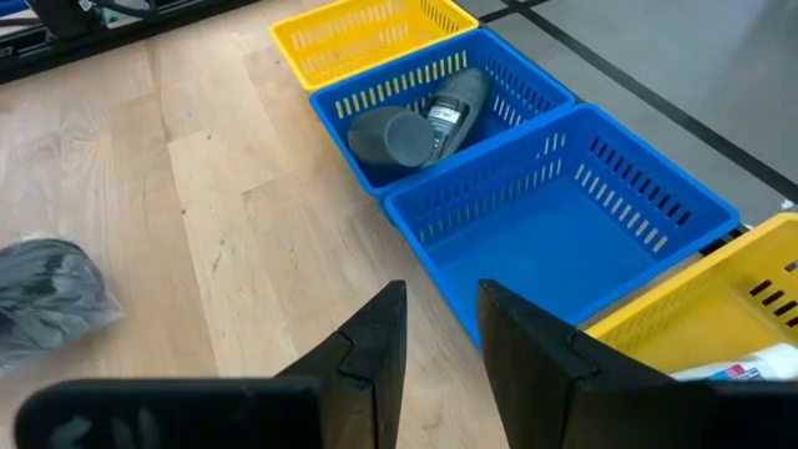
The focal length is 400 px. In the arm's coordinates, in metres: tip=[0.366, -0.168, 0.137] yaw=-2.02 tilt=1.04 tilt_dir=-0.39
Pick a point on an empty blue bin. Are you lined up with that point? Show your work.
Empty blue bin: at (599, 213)
Where the gripper would land if lowered straight down: (447, 421)
Offset right in the picture ≈ 0.113 m
Offset up in the picture ≈ 0.128 m
Picture right, in the arm's axes = (cos(yaw), sin(yaw)) = (cos(-2.02), sin(-2.02)) = (-0.434, -0.901)
Picture up, in the arm's axes = (-sin(yaw), cos(yaw)) = (0.901, -0.434)
Move = offset right × picture right + offset up × picture up = 0.113 × (-0.434, -0.901) + 0.128 × (0.901, -0.434) = (0.066, -0.157) m
New position = tip + move = (0.366, -0.168) + (0.066, -0.157) = (0.432, -0.325) m
Distance to move = √(0.066² + (-0.157)²) = 0.170 m
Lined up (within 0.02 m)? 0.170 ≥ 0.02, so no
